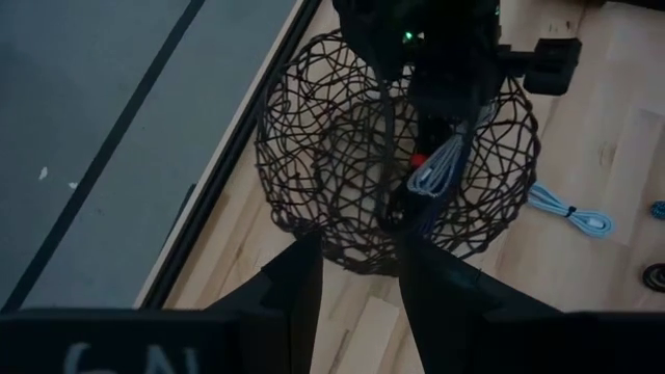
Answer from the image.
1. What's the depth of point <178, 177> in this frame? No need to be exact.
It's roughly 147 centimetres from the lens.
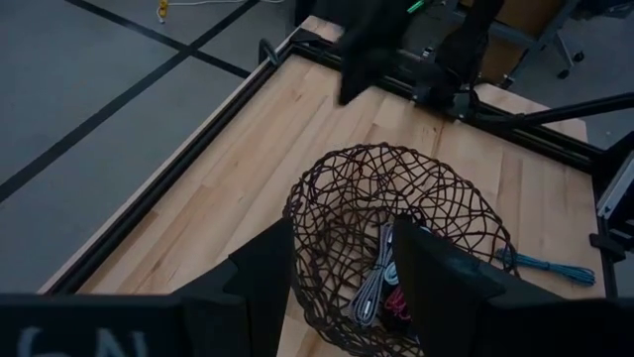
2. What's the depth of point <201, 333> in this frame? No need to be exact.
It's roughly 4 centimetres from the lens.
